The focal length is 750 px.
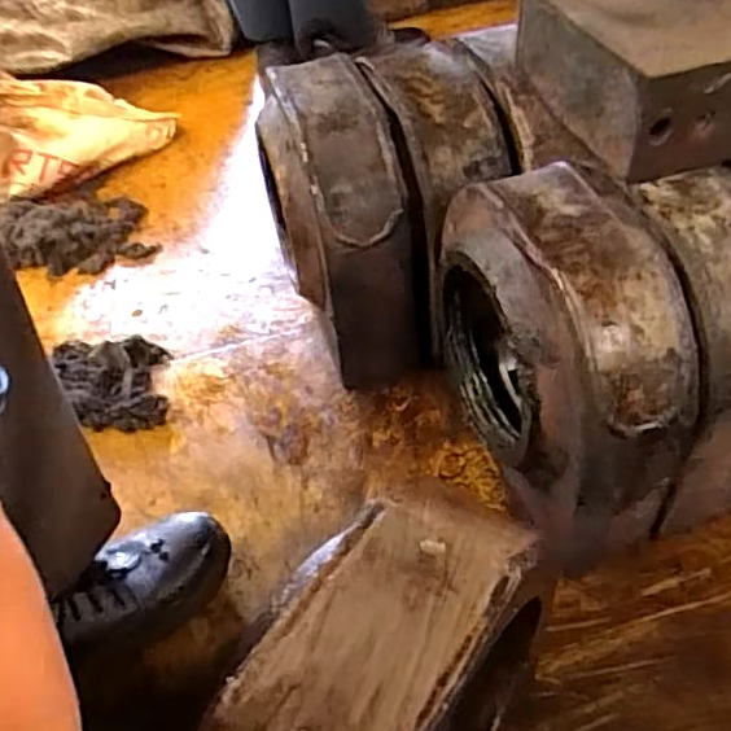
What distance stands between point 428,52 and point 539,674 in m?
0.641

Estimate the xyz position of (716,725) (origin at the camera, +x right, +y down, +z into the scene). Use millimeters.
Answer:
(284, 291, 606)

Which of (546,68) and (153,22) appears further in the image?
(153,22)

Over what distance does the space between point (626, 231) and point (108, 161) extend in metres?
0.969

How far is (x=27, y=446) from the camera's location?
1.844ft

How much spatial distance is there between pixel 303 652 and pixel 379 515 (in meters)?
0.084

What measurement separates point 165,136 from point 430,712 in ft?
3.897

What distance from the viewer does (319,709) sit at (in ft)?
1.118

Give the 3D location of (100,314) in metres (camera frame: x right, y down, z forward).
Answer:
(-0.361, -0.070, 1.021)

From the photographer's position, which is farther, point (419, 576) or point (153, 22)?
point (153, 22)

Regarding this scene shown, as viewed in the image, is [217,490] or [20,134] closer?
[217,490]

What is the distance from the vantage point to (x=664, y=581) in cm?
69.6

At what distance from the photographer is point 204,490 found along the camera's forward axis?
799mm

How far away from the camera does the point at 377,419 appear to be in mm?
855

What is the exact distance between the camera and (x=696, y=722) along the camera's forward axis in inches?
23.94

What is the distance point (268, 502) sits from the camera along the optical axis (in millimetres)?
788

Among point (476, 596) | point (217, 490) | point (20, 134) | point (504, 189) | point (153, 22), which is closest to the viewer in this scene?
point (476, 596)

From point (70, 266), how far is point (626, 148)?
31.75 inches

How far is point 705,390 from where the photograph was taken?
565 millimetres

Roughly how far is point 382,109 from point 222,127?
2.314 feet

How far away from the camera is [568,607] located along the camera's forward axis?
687mm

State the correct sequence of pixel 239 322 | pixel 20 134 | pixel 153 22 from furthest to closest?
pixel 153 22
pixel 20 134
pixel 239 322

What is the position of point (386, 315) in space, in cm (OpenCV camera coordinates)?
(2.4, -5.5, 82.7)
